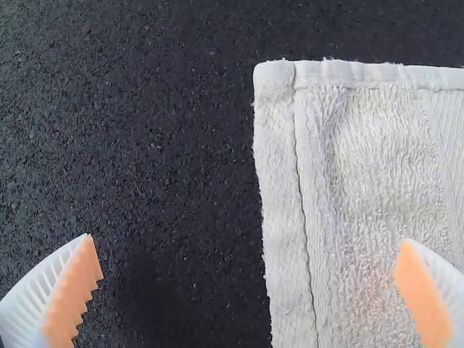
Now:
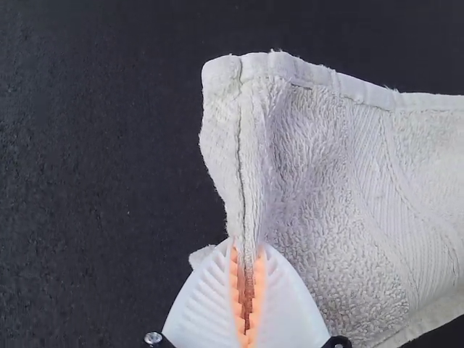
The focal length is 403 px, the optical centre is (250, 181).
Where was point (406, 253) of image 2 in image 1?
out of view
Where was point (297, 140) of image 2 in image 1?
moved
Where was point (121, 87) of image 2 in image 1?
out of view
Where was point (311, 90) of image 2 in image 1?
moved
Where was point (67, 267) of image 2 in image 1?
out of view
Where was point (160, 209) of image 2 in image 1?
out of view
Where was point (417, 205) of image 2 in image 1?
out of view
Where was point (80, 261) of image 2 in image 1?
out of view
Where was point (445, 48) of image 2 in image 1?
out of view
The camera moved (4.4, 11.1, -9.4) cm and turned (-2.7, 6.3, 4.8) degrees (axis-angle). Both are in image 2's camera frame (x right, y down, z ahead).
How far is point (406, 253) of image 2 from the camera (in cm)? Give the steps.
In image 1: out of view, so can't triangulate
Depth by eye ≈ 15.1 cm
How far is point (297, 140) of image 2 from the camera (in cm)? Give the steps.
In image 1: it moved, so can't triangulate
Depth by eye ≈ 15.1 cm
